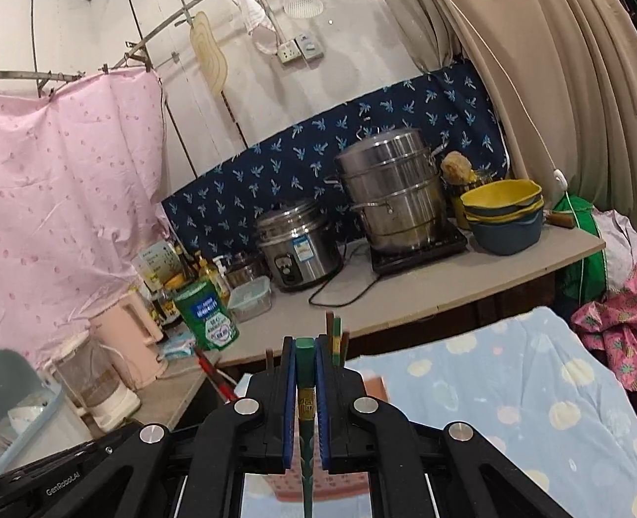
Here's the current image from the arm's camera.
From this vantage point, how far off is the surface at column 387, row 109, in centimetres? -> I'd say 100.8 centimetres.
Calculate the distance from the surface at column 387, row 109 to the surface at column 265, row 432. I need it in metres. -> About 1.142 metres, straight-line.
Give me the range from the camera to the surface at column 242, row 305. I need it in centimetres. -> 90.5 centimetres.
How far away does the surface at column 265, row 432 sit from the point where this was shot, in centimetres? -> It's about 6.9 centimetres away.
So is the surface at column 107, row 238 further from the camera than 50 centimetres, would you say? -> yes
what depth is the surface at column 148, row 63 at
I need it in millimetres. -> It's 1065 millimetres away.
